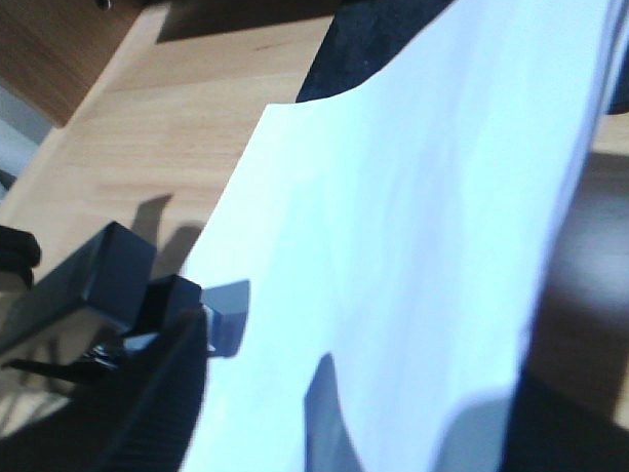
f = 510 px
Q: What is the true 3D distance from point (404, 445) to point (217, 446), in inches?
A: Around 3.2 inches.
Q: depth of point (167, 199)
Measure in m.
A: Around 0.323 meters.
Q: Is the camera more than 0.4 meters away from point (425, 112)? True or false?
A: False.
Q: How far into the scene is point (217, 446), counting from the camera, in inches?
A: Around 8.3 inches.
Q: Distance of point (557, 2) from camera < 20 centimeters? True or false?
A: True.
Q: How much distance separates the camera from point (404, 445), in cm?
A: Around 17.4 centimeters.
